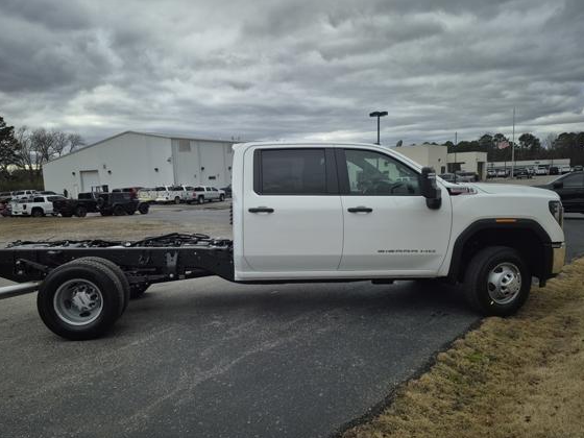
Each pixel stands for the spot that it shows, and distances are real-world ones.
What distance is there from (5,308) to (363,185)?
513 centimetres

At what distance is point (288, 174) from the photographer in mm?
5220

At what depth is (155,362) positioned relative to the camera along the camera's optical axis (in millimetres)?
4221

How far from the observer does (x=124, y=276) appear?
5.03 meters

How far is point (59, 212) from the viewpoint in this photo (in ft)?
107

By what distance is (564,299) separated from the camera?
19.7 ft

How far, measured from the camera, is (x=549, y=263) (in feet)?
17.8

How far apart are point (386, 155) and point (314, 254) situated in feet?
4.63

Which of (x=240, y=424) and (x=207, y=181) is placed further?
(x=207, y=181)

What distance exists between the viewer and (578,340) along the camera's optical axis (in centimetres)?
450

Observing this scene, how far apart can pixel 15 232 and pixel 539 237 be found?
21.7m

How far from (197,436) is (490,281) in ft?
12.5

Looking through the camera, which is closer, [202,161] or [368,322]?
[368,322]

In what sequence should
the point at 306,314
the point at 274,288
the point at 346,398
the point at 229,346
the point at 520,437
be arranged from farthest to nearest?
the point at 274,288, the point at 306,314, the point at 229,346, the point at 346,398, the point at 520,437

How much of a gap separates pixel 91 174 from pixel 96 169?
52.2 inches

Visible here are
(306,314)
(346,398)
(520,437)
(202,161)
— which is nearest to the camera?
(520,437)

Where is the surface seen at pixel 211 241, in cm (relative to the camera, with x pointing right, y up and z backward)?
(-103, -29, -585)

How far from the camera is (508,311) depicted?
5.35 meters

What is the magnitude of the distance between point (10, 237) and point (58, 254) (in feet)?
49.6

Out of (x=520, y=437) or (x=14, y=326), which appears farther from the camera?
(x=14, y=326)

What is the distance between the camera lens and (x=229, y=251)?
17.4ft

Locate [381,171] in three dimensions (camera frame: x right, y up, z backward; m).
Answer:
(1.02, 0.54, -5.30)

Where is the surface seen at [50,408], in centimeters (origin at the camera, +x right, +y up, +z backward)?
(-183, -144, -341)
